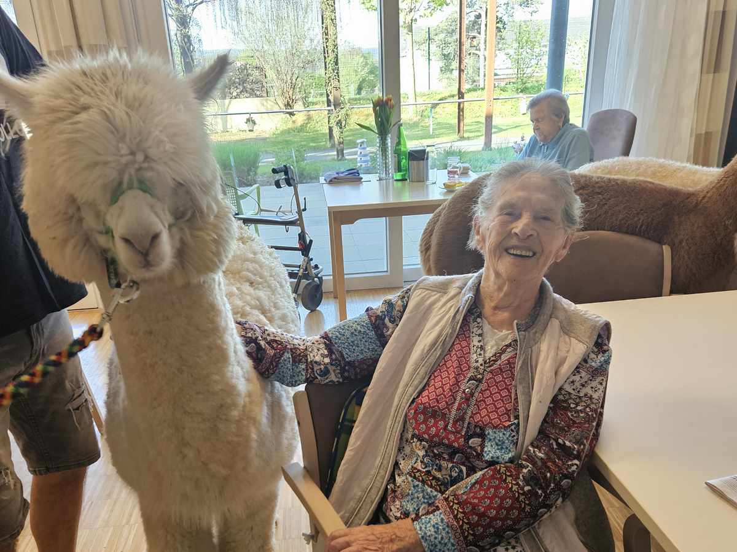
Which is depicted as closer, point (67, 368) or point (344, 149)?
point (67, 368)

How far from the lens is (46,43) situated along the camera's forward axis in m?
2.70

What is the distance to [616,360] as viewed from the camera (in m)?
1.19

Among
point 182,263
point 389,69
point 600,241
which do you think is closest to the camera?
point 182,263

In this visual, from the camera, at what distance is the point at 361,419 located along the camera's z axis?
1.13 meters

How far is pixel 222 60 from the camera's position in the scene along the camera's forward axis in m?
0.87

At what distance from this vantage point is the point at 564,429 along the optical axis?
958mm

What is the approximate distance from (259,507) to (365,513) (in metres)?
0.25

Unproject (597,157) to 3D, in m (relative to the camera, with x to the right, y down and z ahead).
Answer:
(1.51, -0.78, 3.30)

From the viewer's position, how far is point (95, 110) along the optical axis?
0.70 m

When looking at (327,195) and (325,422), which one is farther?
(327,195)

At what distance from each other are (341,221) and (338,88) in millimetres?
1258

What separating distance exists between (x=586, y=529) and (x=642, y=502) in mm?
247

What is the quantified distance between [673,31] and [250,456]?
3.50 metres

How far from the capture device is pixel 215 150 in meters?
0.89

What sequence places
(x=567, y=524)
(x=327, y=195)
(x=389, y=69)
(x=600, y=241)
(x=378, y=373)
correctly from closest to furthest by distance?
(x=567, y=524), (x=378, y=373), (x=600, y=241), (x=327, y=195), (x=389, y=69)

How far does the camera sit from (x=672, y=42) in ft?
10.2

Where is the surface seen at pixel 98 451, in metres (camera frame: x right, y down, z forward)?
(-0.74, 0.48, 1.38)

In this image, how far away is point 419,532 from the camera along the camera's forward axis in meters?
0.92

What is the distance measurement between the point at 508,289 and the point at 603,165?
159cm

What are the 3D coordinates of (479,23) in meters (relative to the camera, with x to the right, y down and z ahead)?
(0.75, -1.71, 3.39)

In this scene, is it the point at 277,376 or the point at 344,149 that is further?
the point at 344,149

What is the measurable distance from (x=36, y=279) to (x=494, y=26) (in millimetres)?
3284
